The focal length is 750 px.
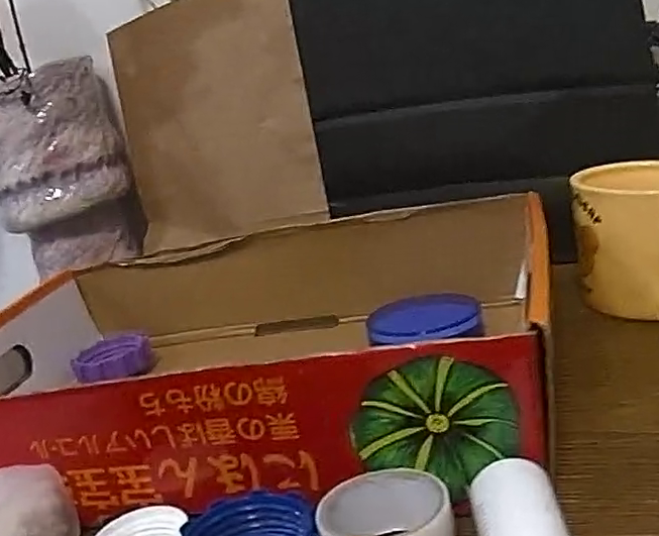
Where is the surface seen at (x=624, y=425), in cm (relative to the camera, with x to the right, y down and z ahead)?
(12.5, 6.2, 29.7)

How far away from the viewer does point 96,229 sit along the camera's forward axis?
68.9 centimetres

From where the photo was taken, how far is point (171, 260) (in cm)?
50.5

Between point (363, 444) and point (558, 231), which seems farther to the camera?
point (558, 231)

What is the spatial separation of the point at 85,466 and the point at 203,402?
0.07 metres

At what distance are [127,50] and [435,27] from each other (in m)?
0.31

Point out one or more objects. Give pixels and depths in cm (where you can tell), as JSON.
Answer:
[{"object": "white ring", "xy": [386, 521]}, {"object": "yellow mug", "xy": [648, 253], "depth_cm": 38.2}, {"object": "black bag", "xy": [467, 21], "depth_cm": 50.6}, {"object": "purple cap", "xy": [110, 359]}, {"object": "blue lid", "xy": [427, 319], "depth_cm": 41.4}, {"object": "brown bag", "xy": [214, 100], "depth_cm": 63.3}]

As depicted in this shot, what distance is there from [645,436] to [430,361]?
0.371 ft

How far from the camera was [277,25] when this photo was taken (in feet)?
1.96

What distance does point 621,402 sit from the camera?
0.32m

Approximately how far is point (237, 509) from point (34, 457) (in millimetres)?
99

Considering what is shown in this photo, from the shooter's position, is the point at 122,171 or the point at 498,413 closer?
the point at 498,413

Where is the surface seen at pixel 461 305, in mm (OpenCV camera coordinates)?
(75, 20, 425)

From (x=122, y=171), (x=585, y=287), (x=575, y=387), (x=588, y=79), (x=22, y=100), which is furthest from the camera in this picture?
(x=122, y=171)

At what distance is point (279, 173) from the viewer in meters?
0.62

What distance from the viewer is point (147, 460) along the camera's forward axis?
28.1cm

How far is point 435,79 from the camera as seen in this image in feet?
1.73

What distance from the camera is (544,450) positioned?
9.63 inches
